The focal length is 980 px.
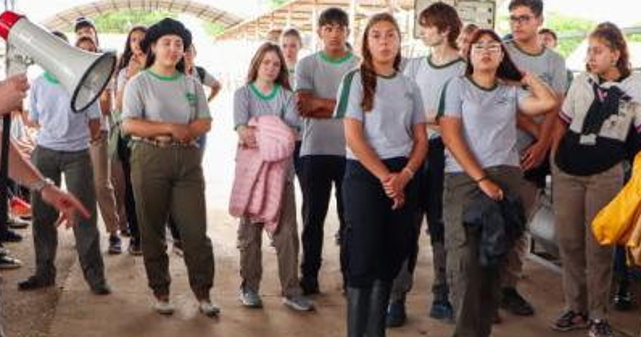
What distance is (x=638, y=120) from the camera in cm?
536

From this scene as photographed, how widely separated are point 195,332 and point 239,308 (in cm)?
63

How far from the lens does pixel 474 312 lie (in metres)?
5.01

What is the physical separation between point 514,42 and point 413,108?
1476mm

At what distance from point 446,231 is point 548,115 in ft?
3.59

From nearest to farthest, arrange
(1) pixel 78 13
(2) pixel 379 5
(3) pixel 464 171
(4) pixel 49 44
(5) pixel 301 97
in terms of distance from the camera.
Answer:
(4) pixel 49 44
(3) pixel 464 171
(5) pixel 301 97
(2) pixel 379 5
(1) pixel 78 13

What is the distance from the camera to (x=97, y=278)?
6.41m

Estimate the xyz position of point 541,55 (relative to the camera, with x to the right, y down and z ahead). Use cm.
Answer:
(137, -70, 609)

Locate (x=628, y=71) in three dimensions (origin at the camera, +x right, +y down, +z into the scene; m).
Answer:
(1.72, -0.54, 5.46)

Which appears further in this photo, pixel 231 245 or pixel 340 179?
pixel 231 245

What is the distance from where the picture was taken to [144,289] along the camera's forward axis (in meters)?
6.57

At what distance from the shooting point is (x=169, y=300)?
6209 millimetres

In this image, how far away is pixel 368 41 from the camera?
500 centimetres

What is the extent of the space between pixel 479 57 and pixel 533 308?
1.85 m

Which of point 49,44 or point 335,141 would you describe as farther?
point 335,141

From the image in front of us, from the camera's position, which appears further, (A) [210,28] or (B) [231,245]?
(A) [210,28]

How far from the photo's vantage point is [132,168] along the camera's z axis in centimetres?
590

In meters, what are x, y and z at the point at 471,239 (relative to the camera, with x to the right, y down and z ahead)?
(0.77, 0.36, 4.98)

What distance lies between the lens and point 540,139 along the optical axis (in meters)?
5.79

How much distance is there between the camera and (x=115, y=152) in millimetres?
8123

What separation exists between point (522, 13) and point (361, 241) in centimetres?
208

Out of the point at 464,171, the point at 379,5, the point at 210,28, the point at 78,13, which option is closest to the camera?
the point at 464,171

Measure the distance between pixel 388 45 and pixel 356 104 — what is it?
332mm
